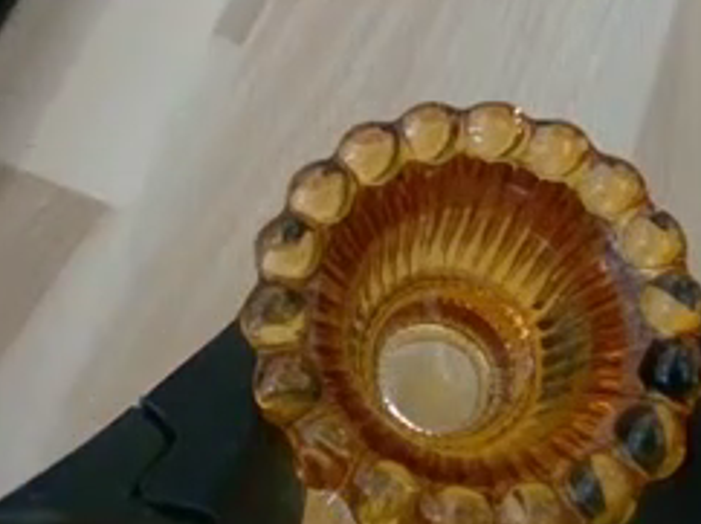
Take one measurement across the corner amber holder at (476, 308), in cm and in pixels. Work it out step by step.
Actual size ≈ 3.7 cm
Edges: (264, 411), (698, 336)
Apparent size = √((698 - 264)² + (411 - 336)²) = 440 px
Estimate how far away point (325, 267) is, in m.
0.08
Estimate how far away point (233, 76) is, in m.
0.25
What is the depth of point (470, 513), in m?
0.07
